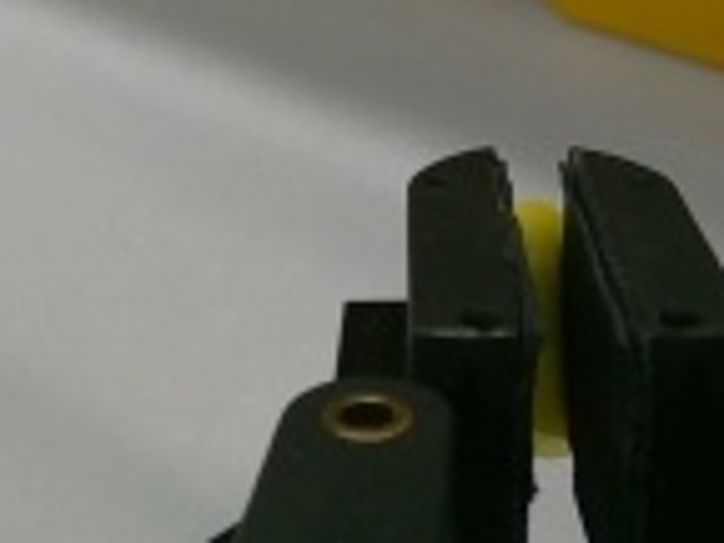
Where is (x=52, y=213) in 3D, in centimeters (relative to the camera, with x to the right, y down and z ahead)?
(-6.2, -1.2, 22.4)

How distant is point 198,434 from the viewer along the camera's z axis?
188mm

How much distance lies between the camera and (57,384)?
19.8 centimetres

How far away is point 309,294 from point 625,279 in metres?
0.122

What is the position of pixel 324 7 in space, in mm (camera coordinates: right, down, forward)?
(-9, -62, 254)

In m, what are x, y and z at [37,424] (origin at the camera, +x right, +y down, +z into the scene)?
(-0.055, 0.026, 0.193)

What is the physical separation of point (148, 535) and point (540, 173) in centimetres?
9.8

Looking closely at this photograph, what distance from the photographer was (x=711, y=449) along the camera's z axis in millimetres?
78

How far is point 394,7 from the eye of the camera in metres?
0.251

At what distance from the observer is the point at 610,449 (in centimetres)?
8.4

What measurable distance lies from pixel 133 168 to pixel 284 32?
0.163ft

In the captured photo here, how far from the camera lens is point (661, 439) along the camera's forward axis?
78 mm

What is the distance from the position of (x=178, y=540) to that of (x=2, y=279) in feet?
0.227

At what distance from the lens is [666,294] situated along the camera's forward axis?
81mm

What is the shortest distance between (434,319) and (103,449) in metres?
0.121

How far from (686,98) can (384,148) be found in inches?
2.49

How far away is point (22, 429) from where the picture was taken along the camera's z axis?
7.61 inches

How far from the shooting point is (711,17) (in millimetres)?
212
